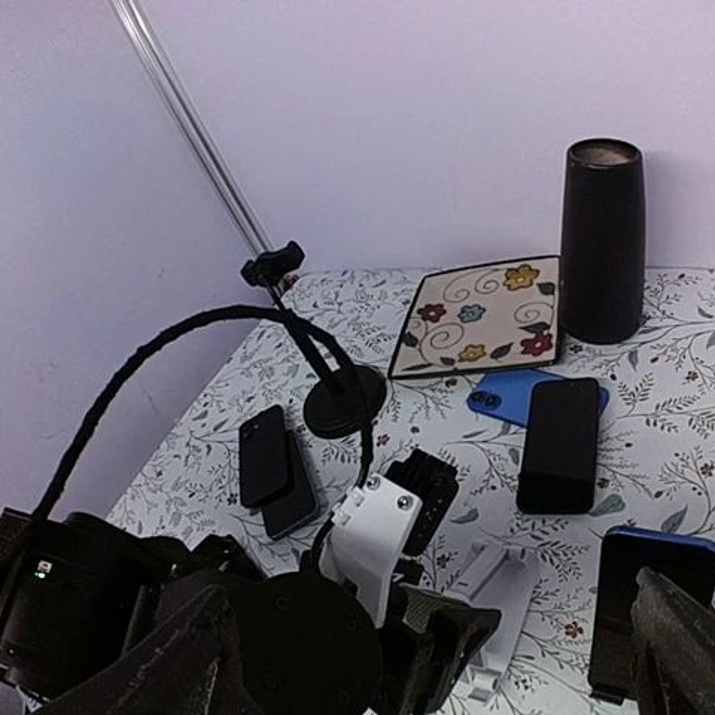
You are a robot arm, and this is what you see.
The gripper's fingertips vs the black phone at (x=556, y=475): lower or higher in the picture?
Lower.

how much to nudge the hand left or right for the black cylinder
Right: 162 mm.

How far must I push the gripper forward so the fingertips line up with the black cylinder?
About 388 mm.

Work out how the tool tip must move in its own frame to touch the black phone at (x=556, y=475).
Right: 117 mm; down: 200 mm; forward: 291 mm.

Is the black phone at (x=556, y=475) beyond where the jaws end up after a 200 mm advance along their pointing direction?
Yes.

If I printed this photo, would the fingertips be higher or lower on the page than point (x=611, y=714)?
Higher.

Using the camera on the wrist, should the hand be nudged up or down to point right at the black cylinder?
Up.

